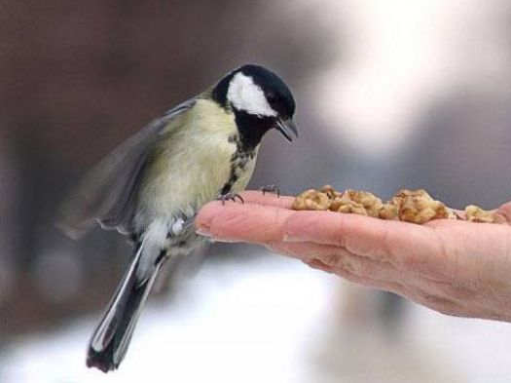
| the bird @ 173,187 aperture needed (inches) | 2.1 |
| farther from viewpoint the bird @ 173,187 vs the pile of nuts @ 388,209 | bird |
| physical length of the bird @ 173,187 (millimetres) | 140 |
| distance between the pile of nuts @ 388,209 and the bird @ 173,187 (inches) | 4.5 |
